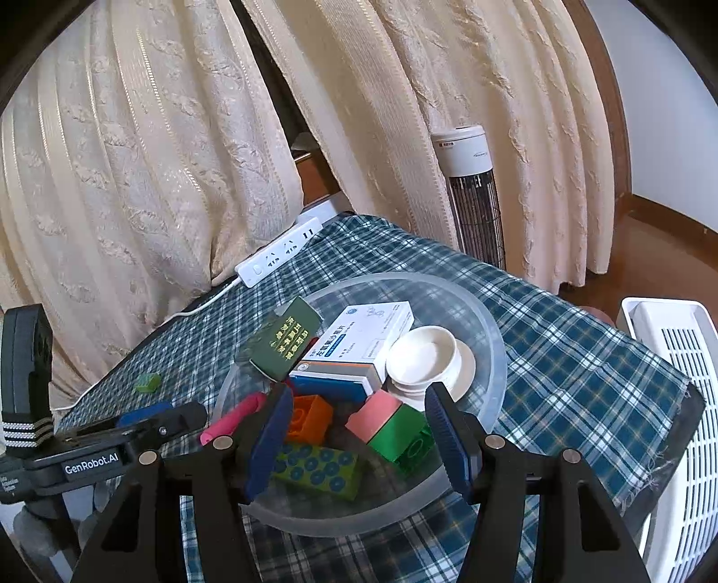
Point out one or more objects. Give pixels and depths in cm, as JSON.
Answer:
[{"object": "orange brick", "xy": [310, 419], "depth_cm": 16.7}, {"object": "tower fan", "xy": [471, 193], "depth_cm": 51.8}, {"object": "studded green brick", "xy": [319, 467], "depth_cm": 15.0}, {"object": "pink-and-green block", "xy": [391, 422], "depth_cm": 14.1}, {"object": "dark green box", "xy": [283, 345], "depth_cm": 20.0}, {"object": "translucent grey bowl", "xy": [494, 359], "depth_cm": 14.4}]

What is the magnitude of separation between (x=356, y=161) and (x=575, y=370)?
555 millimetres

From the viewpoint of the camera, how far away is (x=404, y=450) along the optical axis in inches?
4.95

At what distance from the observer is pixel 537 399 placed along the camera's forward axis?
0.141 m

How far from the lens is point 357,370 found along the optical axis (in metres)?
0.173

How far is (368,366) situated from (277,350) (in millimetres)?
71

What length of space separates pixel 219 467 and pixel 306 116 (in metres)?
0.578

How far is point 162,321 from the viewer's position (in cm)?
54.0

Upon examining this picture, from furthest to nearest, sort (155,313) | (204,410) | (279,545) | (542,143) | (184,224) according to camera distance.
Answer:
1. (542,143)
2. (155,313)
3. (184,224)
4. (204,410)
5. (279,545)

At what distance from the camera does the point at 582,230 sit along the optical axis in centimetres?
81.4

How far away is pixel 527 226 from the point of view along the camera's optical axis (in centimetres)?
68.4

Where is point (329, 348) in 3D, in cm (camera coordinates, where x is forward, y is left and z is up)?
(20.5, 2.4, -2.5)

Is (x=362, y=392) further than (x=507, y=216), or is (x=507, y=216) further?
(x=507, y=216)

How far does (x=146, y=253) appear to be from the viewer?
0.396 m

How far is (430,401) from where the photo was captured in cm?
10.7

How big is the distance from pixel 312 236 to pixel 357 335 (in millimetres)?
355

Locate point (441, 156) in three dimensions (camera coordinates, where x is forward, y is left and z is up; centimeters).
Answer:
(46.3, -15.8, 31.2)

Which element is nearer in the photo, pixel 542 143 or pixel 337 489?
pixel 337 489
